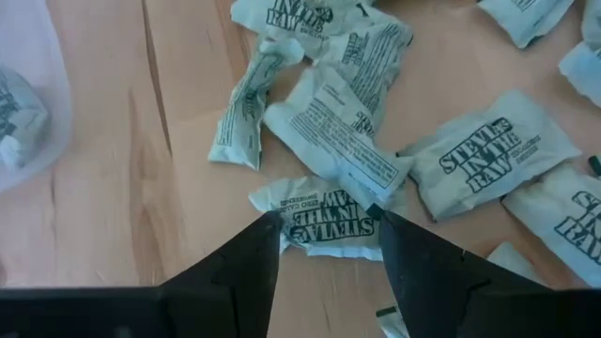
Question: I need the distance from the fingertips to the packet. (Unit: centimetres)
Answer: 0.9

